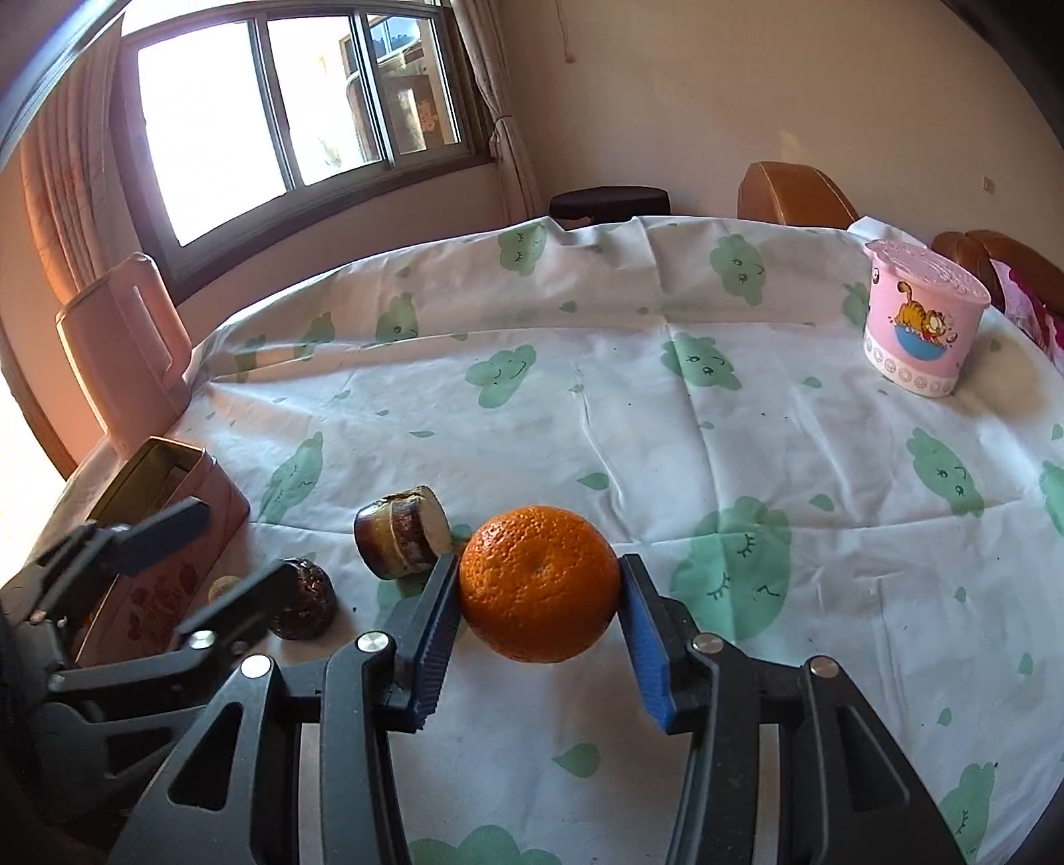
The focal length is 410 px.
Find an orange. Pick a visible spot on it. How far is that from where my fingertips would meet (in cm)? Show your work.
Where the fingertips would meet: at (539, 571), depth ≈ 12.9 cm
Orange: at (537, 571), depth ≈ 10.0 cm
Forward = object depth − fingertip depth = 10.0 − 12.9 = -2.9 cm
Right of the fingertips ≈ -0.1 cm
Down from the fingertips ≈ -0.8 cm
Distance = √(forward² + right² + down²) = √((-2.9)² + (-0.1)² + (-0.8)²) = 3.0 cm
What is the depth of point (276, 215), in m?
0.989
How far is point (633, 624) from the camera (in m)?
0.093
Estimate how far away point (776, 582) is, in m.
0.125
